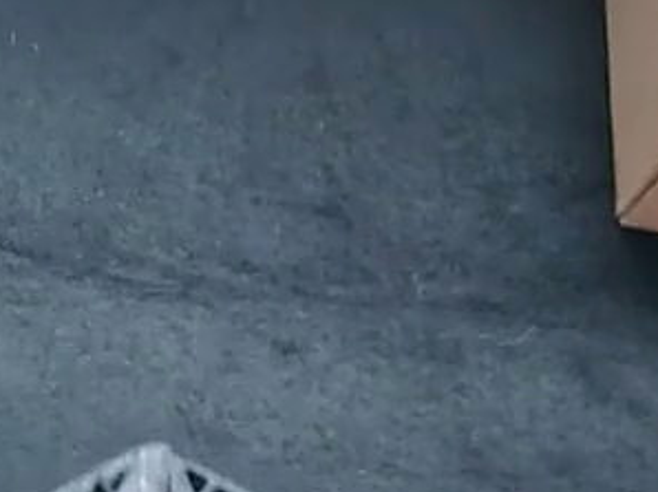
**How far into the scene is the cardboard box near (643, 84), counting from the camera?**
Close to 238 mm.

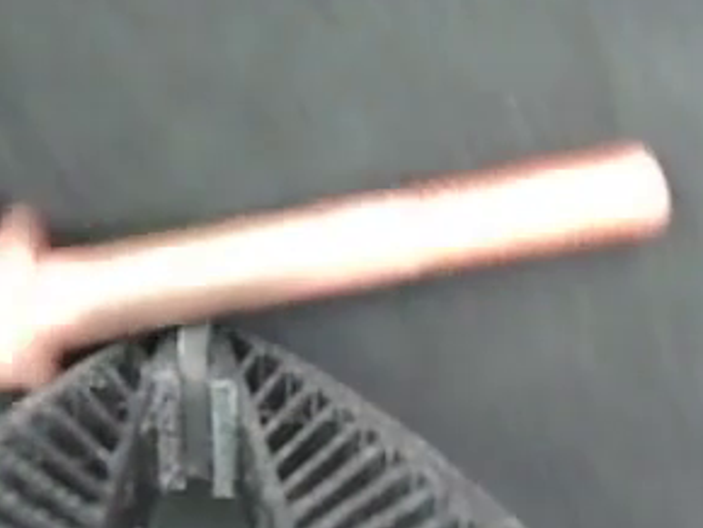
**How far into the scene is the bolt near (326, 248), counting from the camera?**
Close to 132 mm.

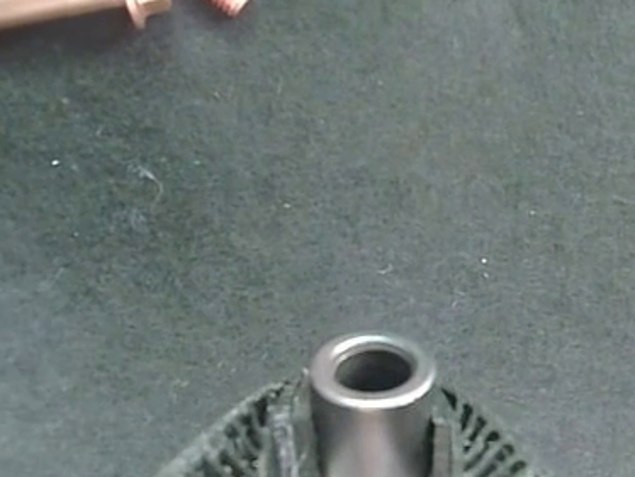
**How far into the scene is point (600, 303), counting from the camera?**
Close to 224 mm.

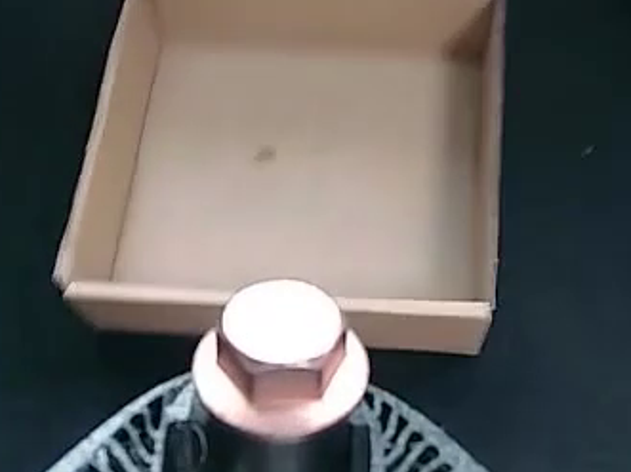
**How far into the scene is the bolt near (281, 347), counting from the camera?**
Close to 113 mm.

